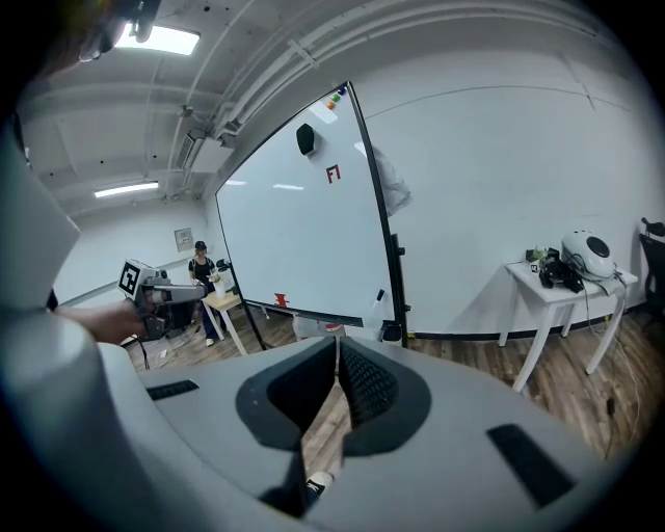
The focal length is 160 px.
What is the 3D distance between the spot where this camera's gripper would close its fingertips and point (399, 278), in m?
0.43

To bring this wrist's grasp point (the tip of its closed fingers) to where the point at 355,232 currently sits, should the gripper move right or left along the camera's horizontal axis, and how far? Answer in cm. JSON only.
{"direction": "right", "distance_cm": 7.9}

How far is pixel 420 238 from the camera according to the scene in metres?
1.17

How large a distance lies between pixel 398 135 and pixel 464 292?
1403mm

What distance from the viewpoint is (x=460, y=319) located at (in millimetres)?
1142

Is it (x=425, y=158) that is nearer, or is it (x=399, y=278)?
(x=399, y=278)

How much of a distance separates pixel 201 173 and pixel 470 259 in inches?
186.58

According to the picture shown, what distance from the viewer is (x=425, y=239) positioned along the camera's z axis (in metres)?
1.15

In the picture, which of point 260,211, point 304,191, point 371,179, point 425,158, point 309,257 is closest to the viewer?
point 371,179

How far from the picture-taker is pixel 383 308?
0.54 metres

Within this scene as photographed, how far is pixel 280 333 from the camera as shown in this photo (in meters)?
2.06

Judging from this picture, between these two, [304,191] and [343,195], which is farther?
[304,191]

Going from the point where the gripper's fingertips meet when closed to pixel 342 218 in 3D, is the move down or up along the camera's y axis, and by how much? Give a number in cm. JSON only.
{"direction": "up", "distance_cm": 20.7}

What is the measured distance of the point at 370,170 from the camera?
1.456 ft

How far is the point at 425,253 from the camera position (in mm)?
1180

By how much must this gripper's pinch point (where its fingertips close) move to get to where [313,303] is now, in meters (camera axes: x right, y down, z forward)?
(-0.098, 0.149, 0.630)

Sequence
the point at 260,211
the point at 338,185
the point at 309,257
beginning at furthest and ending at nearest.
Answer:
the point at 260,211 > the point at 309,257 > the point at 338,185

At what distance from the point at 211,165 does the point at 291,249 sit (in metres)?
2.95

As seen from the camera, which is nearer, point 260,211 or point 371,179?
point 371,179

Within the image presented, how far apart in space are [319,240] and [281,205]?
263 millimetres

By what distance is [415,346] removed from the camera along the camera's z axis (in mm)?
1323

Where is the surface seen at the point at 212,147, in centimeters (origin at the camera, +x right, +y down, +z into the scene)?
(-184.0, -173.2, 167.2)

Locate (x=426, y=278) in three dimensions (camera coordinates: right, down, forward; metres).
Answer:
(0.785, 0.145, 1.228)

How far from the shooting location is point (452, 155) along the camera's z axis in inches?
33.84

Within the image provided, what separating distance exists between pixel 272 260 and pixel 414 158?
1.26 metres

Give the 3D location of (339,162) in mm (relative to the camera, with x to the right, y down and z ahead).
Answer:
(15, -343, 486)

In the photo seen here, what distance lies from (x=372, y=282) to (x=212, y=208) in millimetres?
4130
